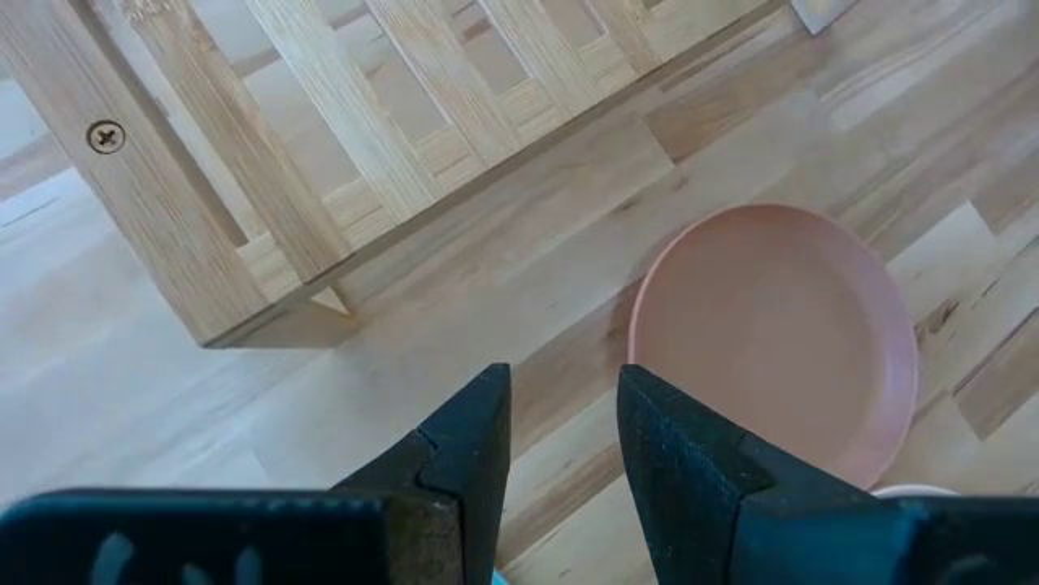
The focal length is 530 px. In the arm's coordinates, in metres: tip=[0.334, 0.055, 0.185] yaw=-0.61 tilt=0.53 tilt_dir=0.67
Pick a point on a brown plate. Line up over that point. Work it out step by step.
Brown plate: at (776, 342)
Spot straight below the gripper: (485, 383)
Error right in the picture ≈ 0.185 m
Error up in the picture ≈ 0.025 m
Picture right, in the arm's axes = (cos(yaw), sin(yaw)) = (cos(-0.61), sin(-0.61)) = (0.820, -0.573)
Picture up, in the arm's axes = (-sin(yaw), cos(yaw)) = (0.573, 0.820)
Move = error right × picture right + error up × picture up = 0.185 × (0.820, -0.573) + 0.025 × (0.573, 0.820) = (0.166, -0.086) m
Goal = tip + move = (0.334, 0.055) + (0.166, -0.086) = (0.500, -0.031) m
Distance to move = √(0.166² + (-0.086)²) = 0.187 m
Lined up before the move (within 0.02 m)? 0.187 ≥ 0.02, so no
